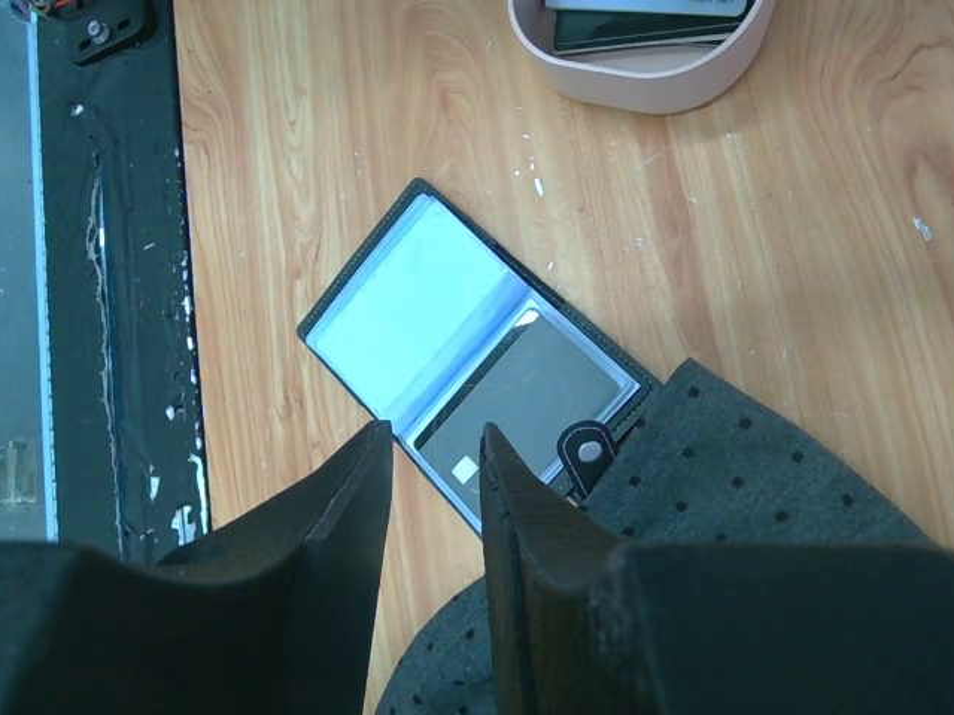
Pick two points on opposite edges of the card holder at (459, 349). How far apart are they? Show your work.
Physical size ≈ 9.9 cm
Opposite edges: (401, 444), (540, 282)
Apparent size = √((540 − 401)² + (444 − 282)²) = 213 px
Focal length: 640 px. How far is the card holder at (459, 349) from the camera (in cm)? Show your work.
Distance from the camera = focal length × physical size ÷ apparent size = 640 × 9.9 ÷ 213 = 29.7 cm
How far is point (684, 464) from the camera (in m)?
0.241
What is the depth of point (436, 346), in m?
0.301
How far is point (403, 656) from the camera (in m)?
0.288
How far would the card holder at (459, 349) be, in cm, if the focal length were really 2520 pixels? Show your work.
Distance from the camera = focal length × physical size ÷ apparent size = 2520 × 9.9 ÷ 213 = 117.1 cm
